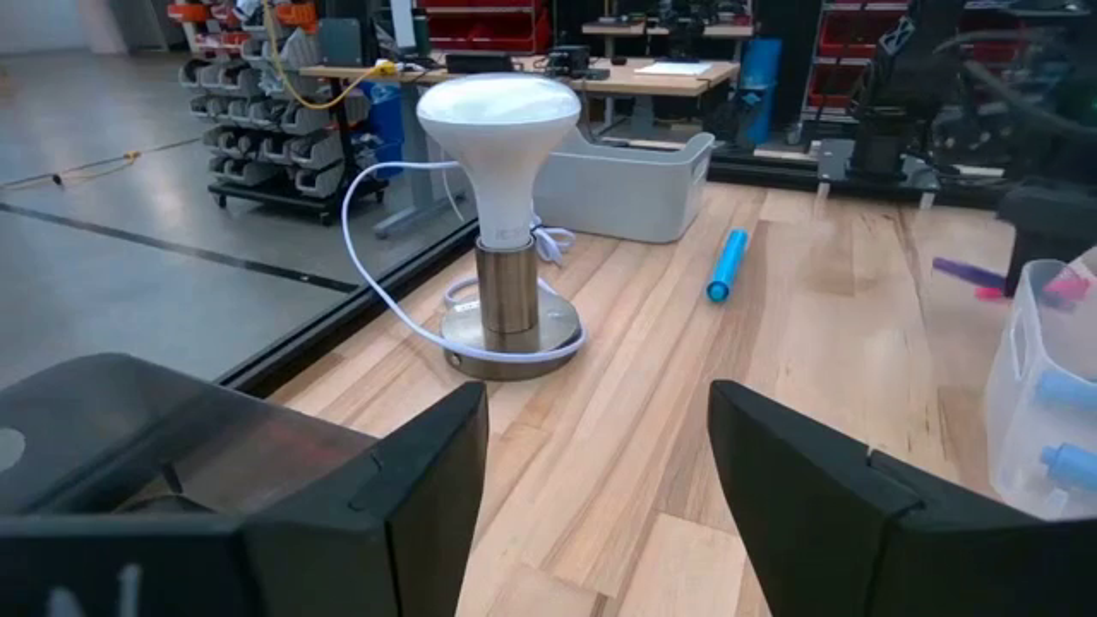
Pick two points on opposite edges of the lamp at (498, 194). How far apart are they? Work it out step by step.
Real size: about 18.5 cm
Edge pixels: (498, 74), (500, 377)
Size in the image = sqrt((500 - 498)^2 + (377 - 74)^2) = 303 px
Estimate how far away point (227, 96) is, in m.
2.97
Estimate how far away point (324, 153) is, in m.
2.99
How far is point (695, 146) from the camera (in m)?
0.59
